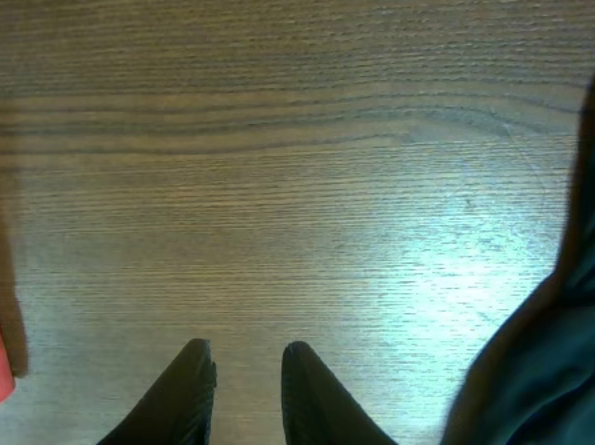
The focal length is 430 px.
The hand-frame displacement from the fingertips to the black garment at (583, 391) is 17.6 cm to the right, 11.1 cm down and 9.3 cm forward.
